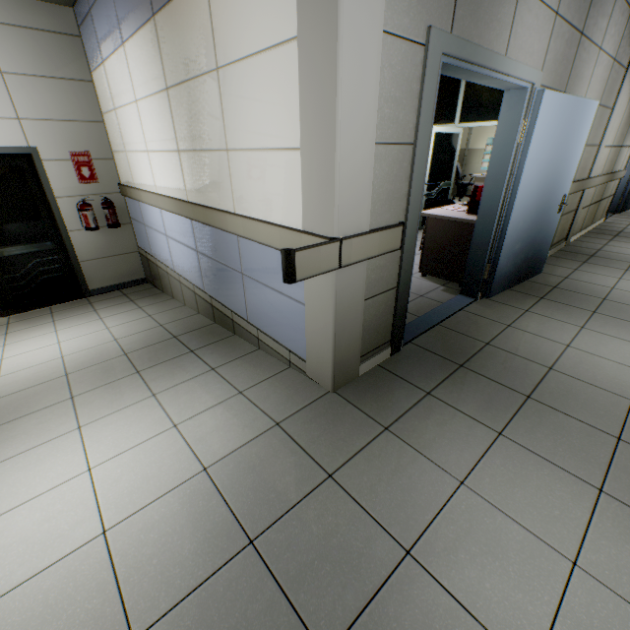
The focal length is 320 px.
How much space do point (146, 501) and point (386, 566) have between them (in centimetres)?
121

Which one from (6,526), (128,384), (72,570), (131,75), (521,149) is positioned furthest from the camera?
(131,75)

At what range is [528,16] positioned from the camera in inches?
93.6

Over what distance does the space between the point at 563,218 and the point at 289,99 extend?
536 centimetres

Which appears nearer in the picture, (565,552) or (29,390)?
(565,552)

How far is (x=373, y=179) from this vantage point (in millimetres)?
1875

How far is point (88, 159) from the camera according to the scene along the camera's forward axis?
480cm

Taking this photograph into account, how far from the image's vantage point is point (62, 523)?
1.55m

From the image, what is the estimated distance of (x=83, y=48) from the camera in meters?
4.37

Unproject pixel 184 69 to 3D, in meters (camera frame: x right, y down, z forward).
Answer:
(-1.05, -1.97, 2.53)

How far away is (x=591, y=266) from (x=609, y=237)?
94.1 inches

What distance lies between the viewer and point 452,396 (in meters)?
2.29

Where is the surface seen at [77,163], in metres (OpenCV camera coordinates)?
(-3.58, -2.27, 4.74)

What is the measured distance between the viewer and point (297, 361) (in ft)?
8.49

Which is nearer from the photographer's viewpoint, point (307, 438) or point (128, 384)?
point (307, 438)

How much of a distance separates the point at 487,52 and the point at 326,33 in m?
1.43

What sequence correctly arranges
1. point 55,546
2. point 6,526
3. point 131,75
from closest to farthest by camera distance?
point 55,546
point 6,526
point 131,75

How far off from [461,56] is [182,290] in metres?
3.90

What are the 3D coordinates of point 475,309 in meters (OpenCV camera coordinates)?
(1.80, -0.06, 3.52)

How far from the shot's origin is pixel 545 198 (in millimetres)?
3617

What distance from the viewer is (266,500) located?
5.32 ft

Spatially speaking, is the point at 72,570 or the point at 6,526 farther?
the point at 6,526

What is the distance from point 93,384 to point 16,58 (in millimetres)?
4483
